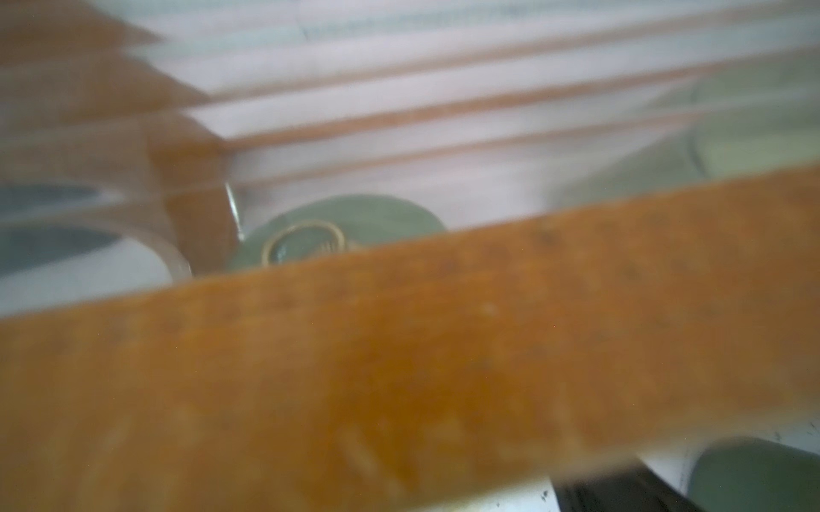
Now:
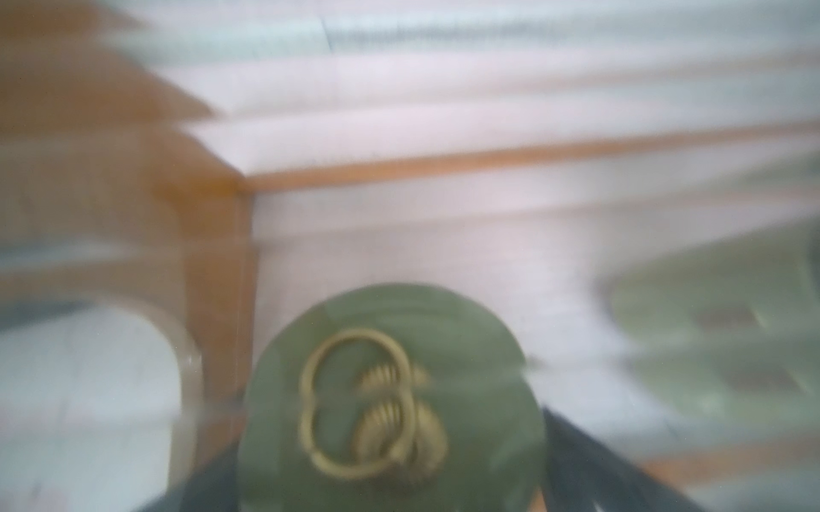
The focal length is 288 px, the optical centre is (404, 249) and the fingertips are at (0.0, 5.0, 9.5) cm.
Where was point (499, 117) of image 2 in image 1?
[463, 73]
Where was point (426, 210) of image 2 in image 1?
[395, 151]
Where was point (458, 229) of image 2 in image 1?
[425, 162]
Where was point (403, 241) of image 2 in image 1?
[372, 175]
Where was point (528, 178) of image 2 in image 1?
[491, 119]
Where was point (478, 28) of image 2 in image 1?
[441, 14]
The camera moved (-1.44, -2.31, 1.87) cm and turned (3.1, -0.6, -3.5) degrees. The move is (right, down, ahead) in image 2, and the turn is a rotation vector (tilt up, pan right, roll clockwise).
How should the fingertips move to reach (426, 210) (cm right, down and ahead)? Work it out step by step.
Same point in image 1: (395, 151)
Lens distortion: small, but non-square pixels can throw off triangulation
Estimated depth ≈ 18.2 cm
Right of the camera ≈ 1.4 cm
Down from the camera ≈ -2.3 cm
Offset = (right, down, depth) - fingertips = (1.4, -2.3, 18.2) - (0.0, 5.0, 9.5) = (1.4, -7.3, 8.7) cm
If I closed now, would that point be between the fingertips? no
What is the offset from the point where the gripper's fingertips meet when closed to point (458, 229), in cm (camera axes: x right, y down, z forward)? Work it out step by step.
Same point in image 1: (425, 162)
Lens distortion: small, but non-square pixels can throw off triangulation
Estimated depth ≈ 18.0 cm
Right of the camera = (x - centre x) · depth / focal length = (458 - 404) · 18.0 / 288 = 3.4 cm
Down from the camera = (y - centre y) · depth / focal length = (229 - 249) · 18.0 / 288 = -1.2 cm
Offset = (right, down, depth) - fingertips = (3.4, -1.2, 18.0) - (0.0, 5.0, 9.5) = (3.4, -6.2, 8.5) cm
If I closed now, would that point be between the fingertips? no
